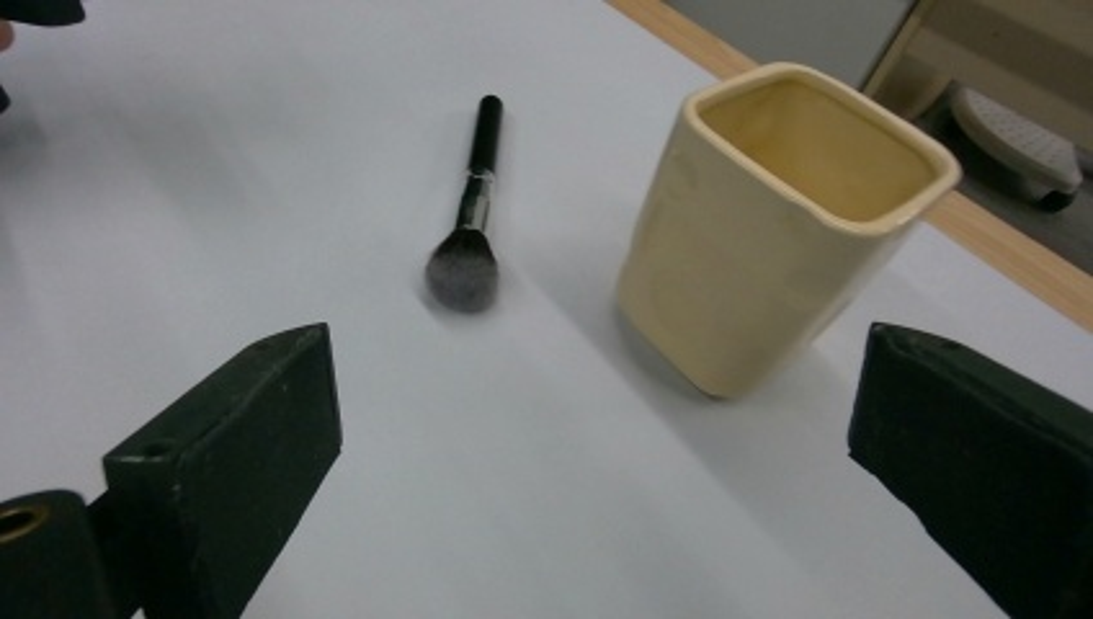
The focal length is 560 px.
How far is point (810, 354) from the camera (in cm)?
27.7
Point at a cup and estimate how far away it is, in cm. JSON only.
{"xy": [741, 279], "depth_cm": 19.8}
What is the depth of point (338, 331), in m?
0.247
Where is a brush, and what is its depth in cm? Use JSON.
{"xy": [460, 272], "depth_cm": 24.6}
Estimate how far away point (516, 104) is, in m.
0.374
